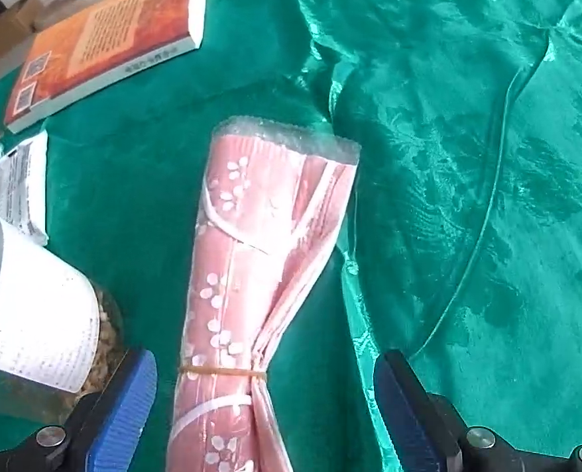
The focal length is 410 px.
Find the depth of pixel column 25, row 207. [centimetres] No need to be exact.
24

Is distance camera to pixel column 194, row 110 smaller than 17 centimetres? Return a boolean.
false

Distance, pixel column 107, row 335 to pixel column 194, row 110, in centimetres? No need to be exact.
15

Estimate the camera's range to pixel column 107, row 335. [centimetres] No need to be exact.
17

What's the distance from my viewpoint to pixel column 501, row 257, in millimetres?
151

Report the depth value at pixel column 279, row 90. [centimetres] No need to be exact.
23

